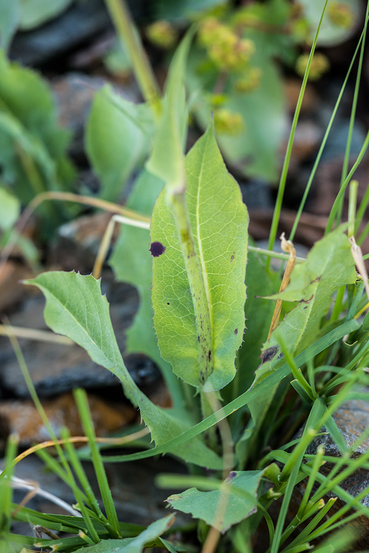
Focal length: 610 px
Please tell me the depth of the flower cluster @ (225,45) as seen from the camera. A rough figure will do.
309 millimetres
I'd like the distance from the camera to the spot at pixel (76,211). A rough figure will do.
306 millimetres
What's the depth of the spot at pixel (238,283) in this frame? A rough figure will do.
173 millimetres
